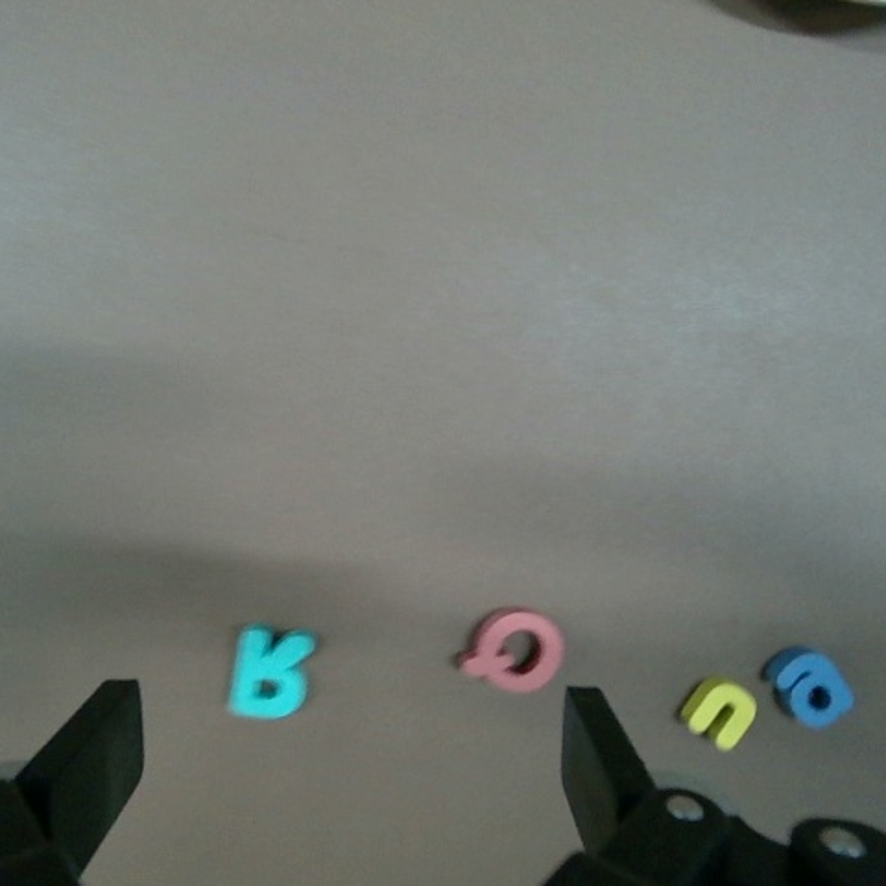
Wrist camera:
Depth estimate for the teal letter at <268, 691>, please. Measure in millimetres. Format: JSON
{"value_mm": 271}
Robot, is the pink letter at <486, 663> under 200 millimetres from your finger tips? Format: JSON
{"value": true}
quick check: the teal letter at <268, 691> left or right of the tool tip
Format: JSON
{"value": "left"}
